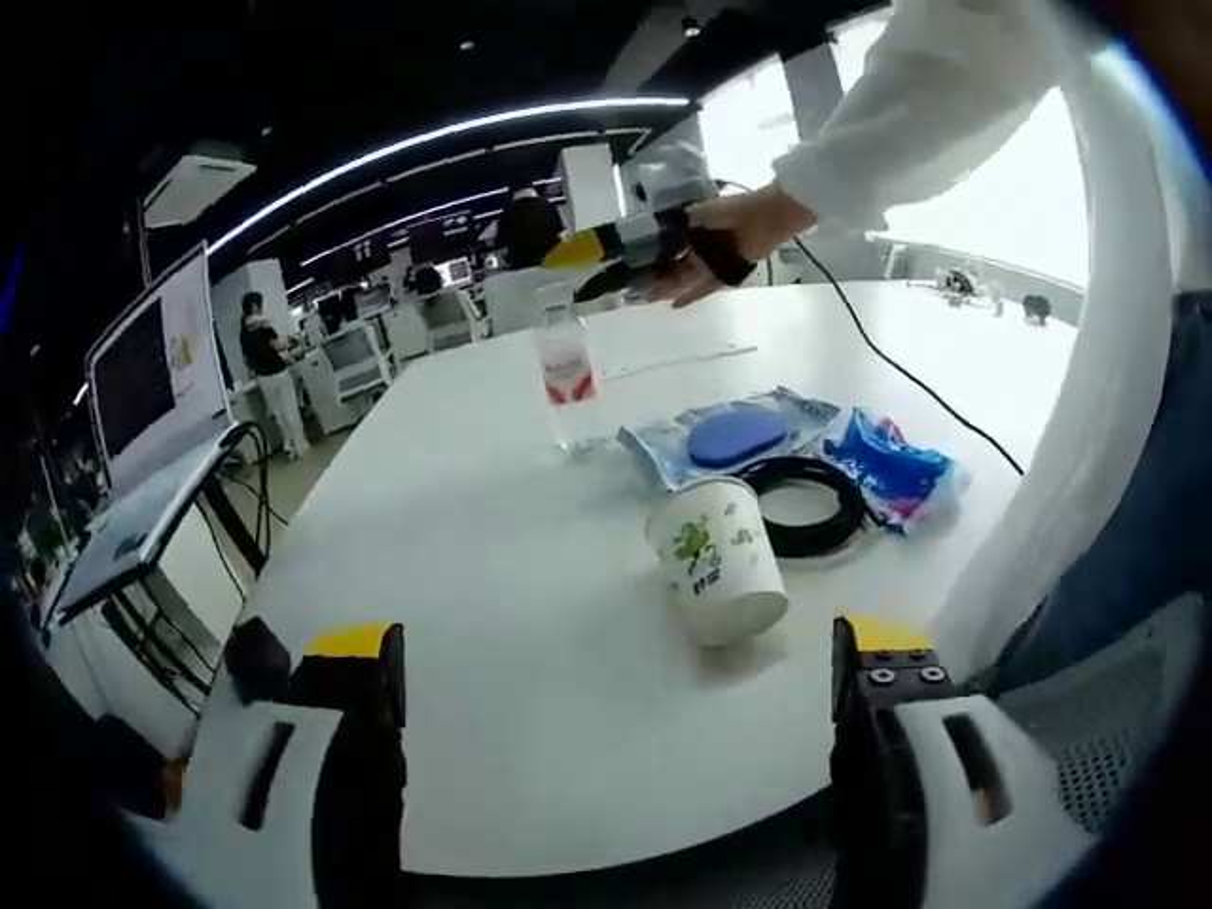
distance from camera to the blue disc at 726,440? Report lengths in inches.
14.9 in.
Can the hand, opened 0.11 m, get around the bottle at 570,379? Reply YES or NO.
YES.
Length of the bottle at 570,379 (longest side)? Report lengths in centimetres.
15.7 cm.
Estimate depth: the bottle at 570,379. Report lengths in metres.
0.371 m.
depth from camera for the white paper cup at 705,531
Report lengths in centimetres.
21.0 cm.
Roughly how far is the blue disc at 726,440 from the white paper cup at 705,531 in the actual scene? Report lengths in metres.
0.186 m.
